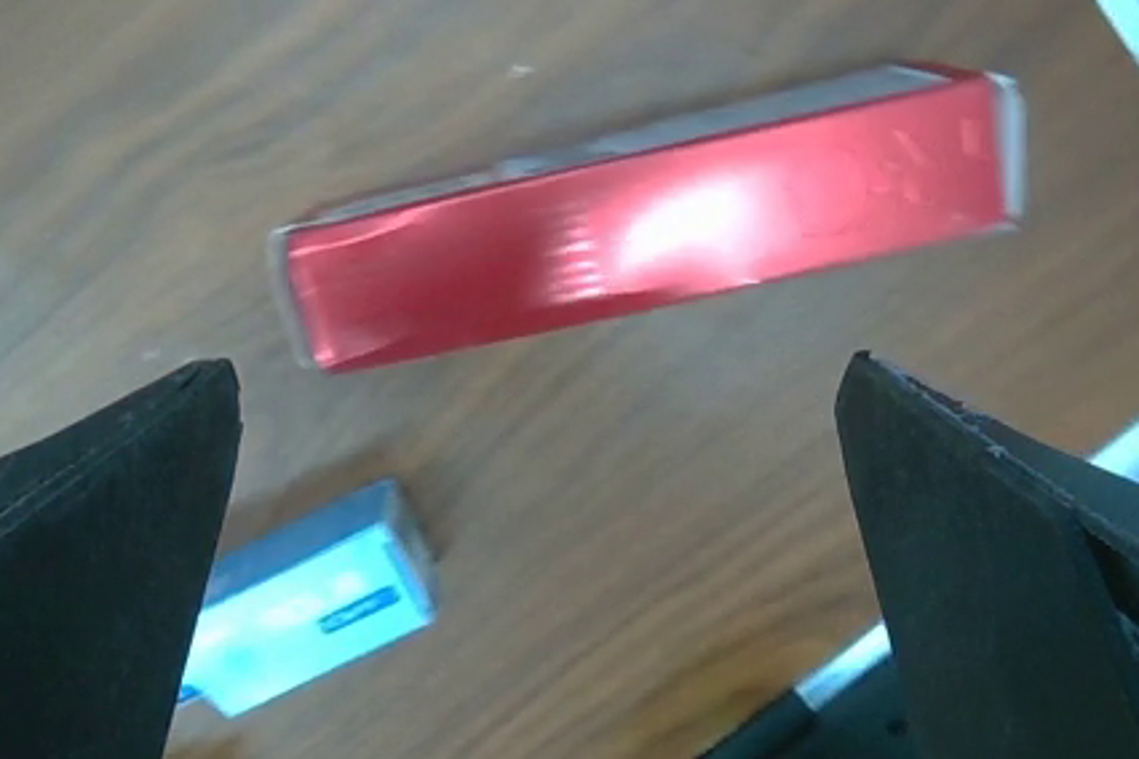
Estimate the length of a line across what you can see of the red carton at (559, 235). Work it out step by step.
Real size ≈ 19.4 cm
Endpoints: (281, 299), (1019, 131)
Apparent size = √((1019 − 281)² + (299 − 131)²) = 757 px
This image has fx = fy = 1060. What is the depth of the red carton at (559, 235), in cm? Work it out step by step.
Depth = focal length × real size / apparent size = 1060 × 19.4 / 757 = 27.2 cm
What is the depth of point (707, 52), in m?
0.309
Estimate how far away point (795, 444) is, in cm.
32.9
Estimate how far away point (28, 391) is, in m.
0.308
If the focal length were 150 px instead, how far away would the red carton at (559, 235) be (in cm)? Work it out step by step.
Depth = focal length × real size / apparent size = 150 × 19.4 / 757 = 3.8 cm
